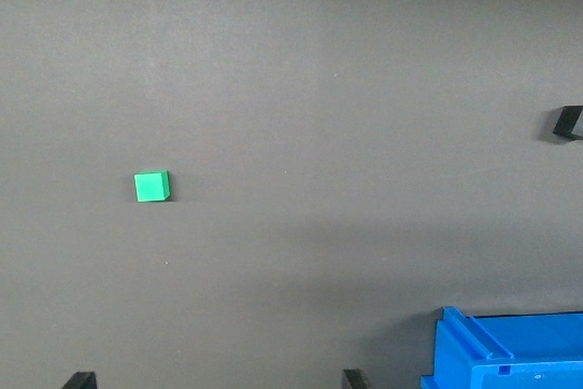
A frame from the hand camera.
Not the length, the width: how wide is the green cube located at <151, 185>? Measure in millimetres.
Around 44 mm across.
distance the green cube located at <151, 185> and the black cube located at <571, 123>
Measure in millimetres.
It comes to 532 mm.
